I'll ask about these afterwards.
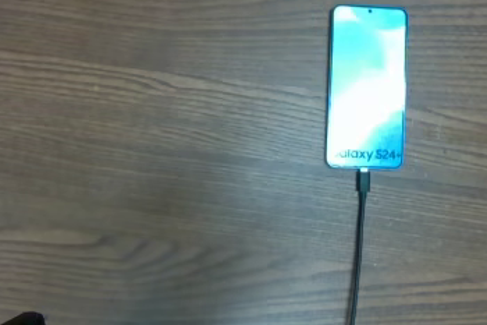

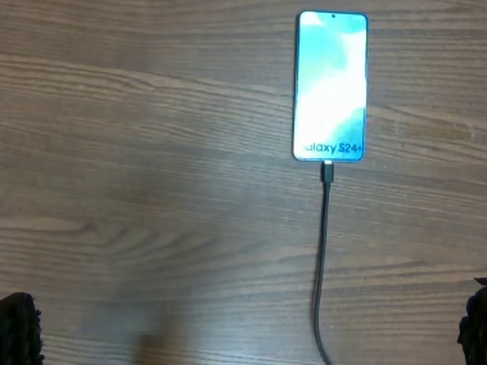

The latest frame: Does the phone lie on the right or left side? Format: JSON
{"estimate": "right"}
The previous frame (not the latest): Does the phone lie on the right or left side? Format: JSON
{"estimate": "right"}
